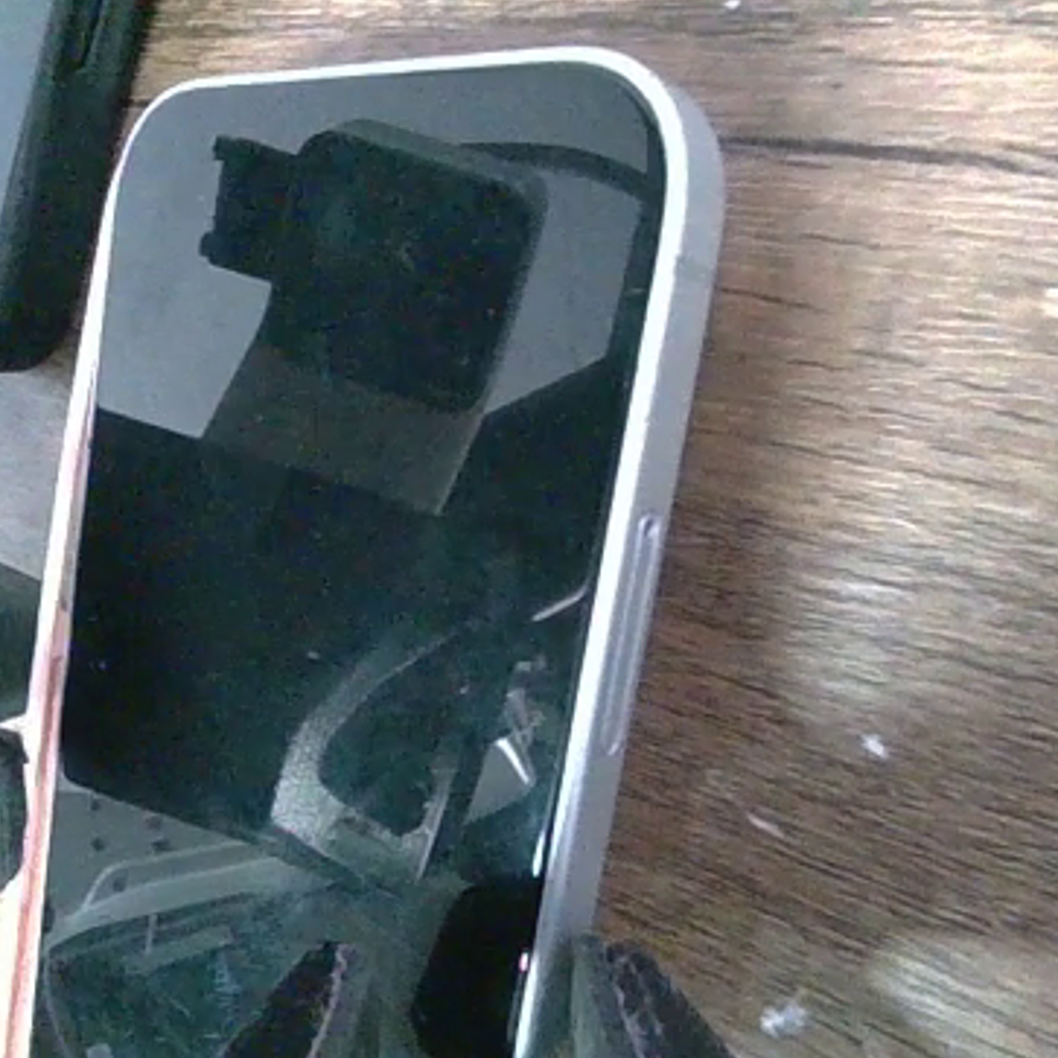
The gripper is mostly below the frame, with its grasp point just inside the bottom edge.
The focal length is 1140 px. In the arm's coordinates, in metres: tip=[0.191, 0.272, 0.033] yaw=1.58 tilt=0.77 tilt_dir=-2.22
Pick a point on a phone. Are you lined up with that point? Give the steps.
Phone: at (397, 310)
Going straight down, the gripper lands at: (475, 1010)
Gap right in the image ≈ -0.006 m
Gap up in the image ≈ 0.060 m
Image right, in the arm's axes = (cos(yaw), sin(yaw)) = (cos(1.58), sin(1.58)) = (-0.009, 1.000)
Image up, in the arm's axes = (-sin(yaw), cos(yaw)) = (-1.000, -0.009)
Move = gap right × image right + gap up × image up = -0.006 × (-0.009, 1.000) + 0.060 × (-1.000, -0.009) = (-0.060, -0.007) m
New position = tip + move = (0.191, 0.272) + (-0.060, -0.007) = (0.131, 0.265) m
Distance to move = √((-0.060)² + (-0.007)²) = 0.060 m
Lined up (within 0.02 m)? 0.060 ≥ 0.02, so no
